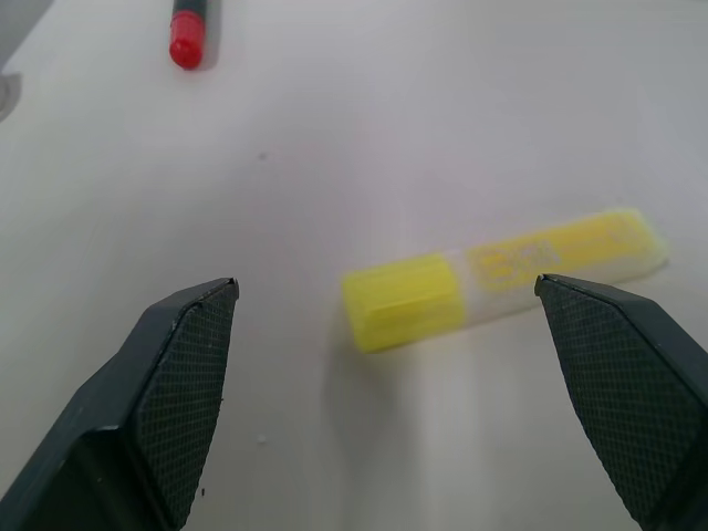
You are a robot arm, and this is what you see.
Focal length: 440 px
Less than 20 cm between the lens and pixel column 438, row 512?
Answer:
yes
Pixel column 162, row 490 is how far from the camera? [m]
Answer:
It's 0.060 m away.
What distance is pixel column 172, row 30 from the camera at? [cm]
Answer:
Looks like 22.2 cm.
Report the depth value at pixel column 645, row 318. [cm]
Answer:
It's 7.1 cm away.
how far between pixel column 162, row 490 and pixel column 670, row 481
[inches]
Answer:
2.8 in or so.
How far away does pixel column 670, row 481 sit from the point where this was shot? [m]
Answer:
Its depth is about 0.060 m.
